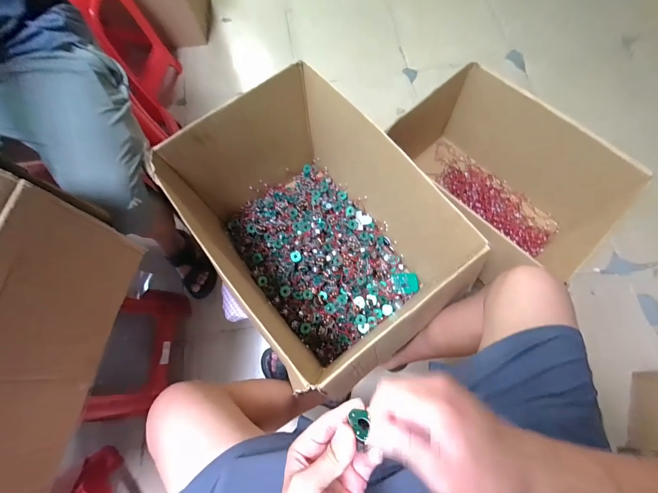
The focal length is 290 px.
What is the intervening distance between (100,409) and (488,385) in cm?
85.6

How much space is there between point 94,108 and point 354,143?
0.58 metres

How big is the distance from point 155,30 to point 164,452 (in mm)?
1548

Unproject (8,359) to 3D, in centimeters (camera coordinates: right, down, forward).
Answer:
(-39.4, 13.9, 35.8)

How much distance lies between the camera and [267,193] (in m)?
1.08

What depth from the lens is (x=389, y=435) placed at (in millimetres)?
240

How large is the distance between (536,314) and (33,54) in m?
1.01

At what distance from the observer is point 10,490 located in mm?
363

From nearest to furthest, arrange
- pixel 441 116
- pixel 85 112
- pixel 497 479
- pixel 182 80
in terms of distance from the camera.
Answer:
pixel 497 479, pixel 85 112, pixel 441 116, pixel 182 80

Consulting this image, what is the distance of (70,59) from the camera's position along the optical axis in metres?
0.57

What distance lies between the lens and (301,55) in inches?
51.10

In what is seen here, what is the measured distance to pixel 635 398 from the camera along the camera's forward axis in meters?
0.86

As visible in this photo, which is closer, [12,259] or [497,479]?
[497,479]

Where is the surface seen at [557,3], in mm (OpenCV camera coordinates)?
(1091, -1162, 1389)

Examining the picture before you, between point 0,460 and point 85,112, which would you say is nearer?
point 0,460

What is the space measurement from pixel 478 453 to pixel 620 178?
907 mm

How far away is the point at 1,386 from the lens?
35.3 centimetres

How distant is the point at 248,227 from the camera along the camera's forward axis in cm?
101.9

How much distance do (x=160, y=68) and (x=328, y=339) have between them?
1371mm

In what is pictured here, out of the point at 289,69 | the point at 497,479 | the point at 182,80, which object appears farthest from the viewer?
the point at 182,80

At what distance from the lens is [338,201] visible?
41.75 inches

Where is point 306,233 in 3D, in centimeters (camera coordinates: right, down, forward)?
(-7.5, -4.4, 98.3)

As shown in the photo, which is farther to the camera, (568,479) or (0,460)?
(0,460)
